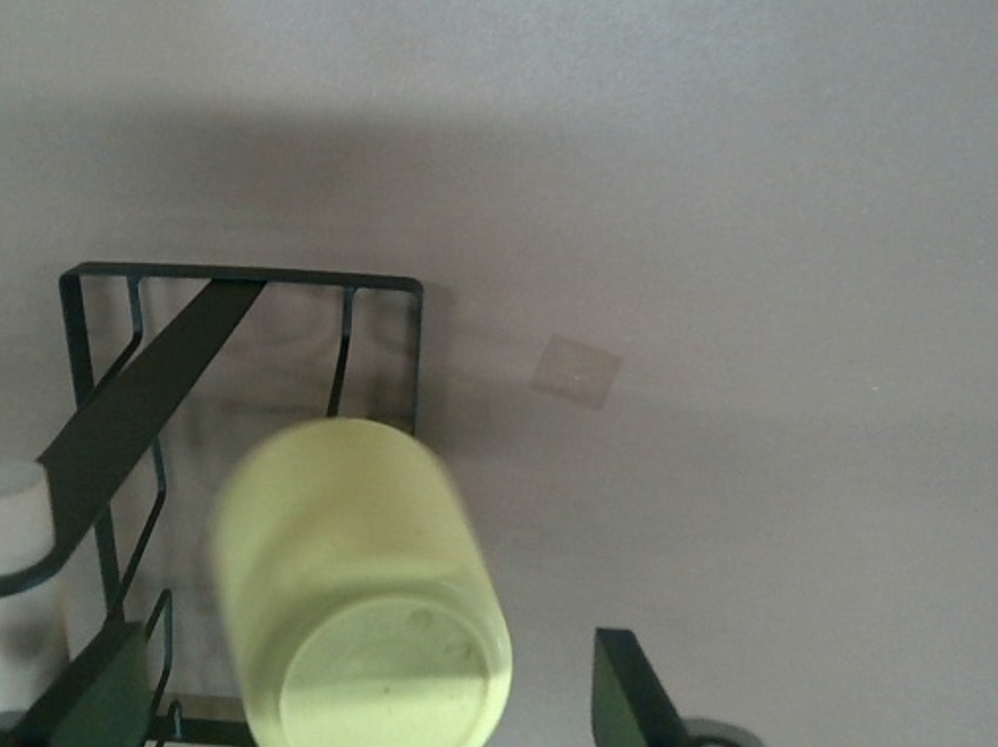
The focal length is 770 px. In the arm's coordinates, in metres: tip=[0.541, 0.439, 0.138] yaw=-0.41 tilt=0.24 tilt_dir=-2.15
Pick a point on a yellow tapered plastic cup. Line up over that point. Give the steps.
Yellow tapered plastic cup: pixel (364, 611)
Where the gripper would land: (377, 645)
Gap right in the picture ≈ -0.002 m
Gap up in the picture ≈ 0.009 m
Picture right, in the arm's axes = (cos(yaw), sin(yaw)) = (cos(-0.41), sin(-0.41)) = (0.917, -0.399)
Picture up, in the arm's axes = (-sin(yaw), cos(yaw)) = (0.399, 0.917)
Move = gap right × picture right + gap up × picture up = -0.002 × (0.917, -0.399) + 0.009 × (0.399, 0.917) = (0.002, 0.009) m
Goal = tip + move = (0.541, 0.439) + (0.002, 0.009) = (0.543, 0.448) m
Length of the move = √(0.002² + 0.009²) = 0.009 m
Lined up to begin with (within 0.02 m)? 0.009 < 0.02, so yes
